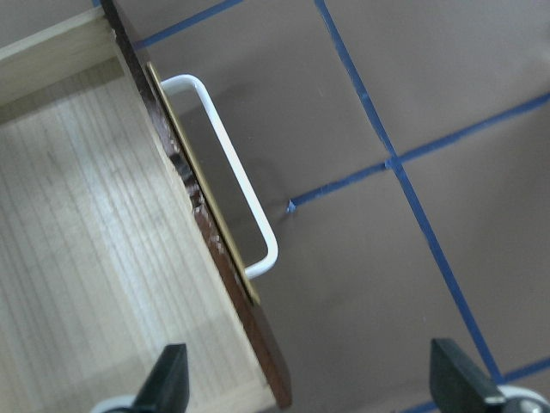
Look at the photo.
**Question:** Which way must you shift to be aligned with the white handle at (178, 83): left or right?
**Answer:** left

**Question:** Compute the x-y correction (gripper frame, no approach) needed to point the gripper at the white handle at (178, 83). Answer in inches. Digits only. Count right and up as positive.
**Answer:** [-3.5, 5.3]

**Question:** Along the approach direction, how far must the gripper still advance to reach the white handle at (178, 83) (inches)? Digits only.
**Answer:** 6.6

